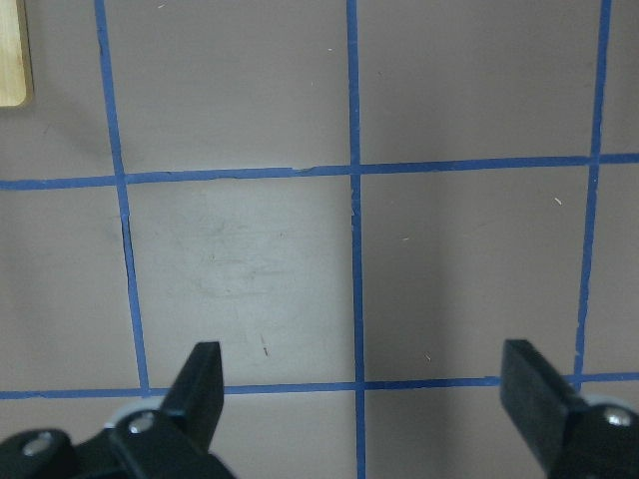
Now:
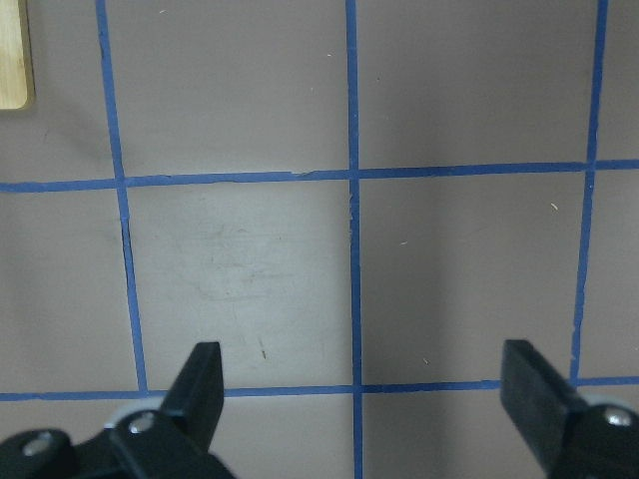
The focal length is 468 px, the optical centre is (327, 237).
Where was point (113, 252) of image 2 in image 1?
[113, 250]
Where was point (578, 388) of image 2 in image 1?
[582, 385]
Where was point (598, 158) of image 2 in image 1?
[602, 151]
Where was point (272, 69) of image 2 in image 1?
[272, 64]
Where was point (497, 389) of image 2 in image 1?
[498, 388]
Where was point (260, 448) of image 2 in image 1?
[262, 445]
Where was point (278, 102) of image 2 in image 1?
[278, 97]
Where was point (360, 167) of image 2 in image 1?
[362, 162]
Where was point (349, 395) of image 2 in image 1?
[352, 392]
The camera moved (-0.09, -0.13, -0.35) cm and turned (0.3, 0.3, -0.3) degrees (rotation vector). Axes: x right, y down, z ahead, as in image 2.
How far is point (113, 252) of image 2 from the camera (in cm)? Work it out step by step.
Match in image 1: (113, 250)
Lens distortion: small
With the camera's turn undone = (113, 250) rotated by (-0.3, -0.3, 0.3) degrees = (110, 251)
Shift in x = 110 - 113 = -3 px, too small to triangulate
Estimated depth ≈ 48.7 cm
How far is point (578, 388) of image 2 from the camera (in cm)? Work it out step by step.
Match in image 1: (582, 385)
Lens distortion: small
With the camera's turn undone = (582, 385) rotated by (-0.3, -0.3, 0.3) degrees = (578, 389)
Shift in y = 389 - 388 = 1 px, too small to triangulate
Estimated depth ≈ 51.5 cm
